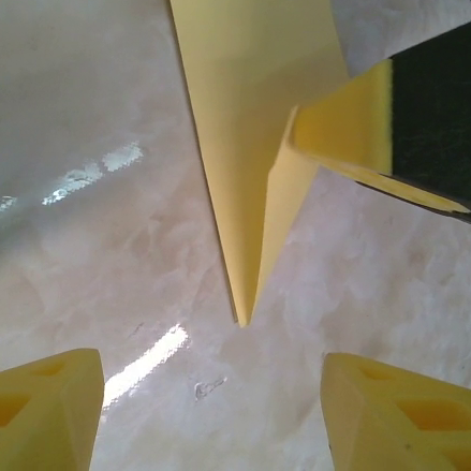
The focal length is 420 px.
What is the lateral distance, with direction, from the gripper tips to the paper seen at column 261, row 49?
0.021 metres right
up or down in the cam view to aim at the paper
up
The paper — how far ahead of the fingertips along the approach axis?
0.133 metres
